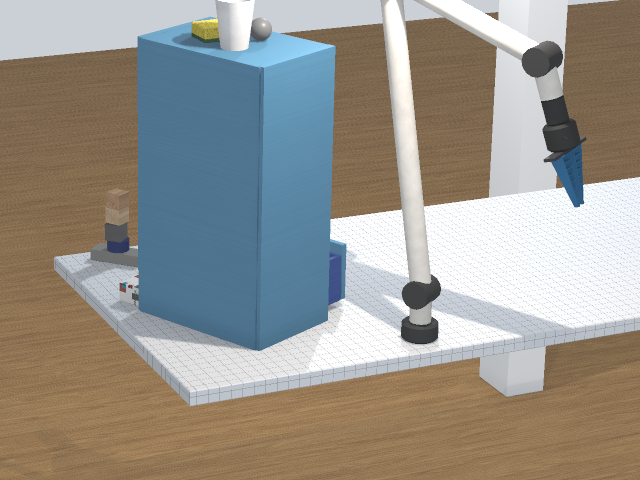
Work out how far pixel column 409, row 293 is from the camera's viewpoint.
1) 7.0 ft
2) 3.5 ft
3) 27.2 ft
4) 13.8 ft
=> 4) 13.8 ft
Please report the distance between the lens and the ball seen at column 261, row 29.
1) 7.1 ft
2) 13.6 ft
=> 2) 13.6 ft
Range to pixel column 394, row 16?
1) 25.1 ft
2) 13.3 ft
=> 2) 13.3 ft
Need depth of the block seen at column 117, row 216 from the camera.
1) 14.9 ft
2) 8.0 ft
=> 1) 14.9 ft
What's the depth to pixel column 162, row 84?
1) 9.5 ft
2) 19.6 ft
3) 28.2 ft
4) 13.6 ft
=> 4) 13.6 ft
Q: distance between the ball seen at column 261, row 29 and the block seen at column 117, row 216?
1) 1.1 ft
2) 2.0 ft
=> 2) 2.0 ft
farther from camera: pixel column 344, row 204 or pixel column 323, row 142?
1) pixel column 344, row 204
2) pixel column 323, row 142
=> 1) pixel column 344, row 204
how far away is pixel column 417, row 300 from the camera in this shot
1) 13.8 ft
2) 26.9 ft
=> 1) 13.8 ft
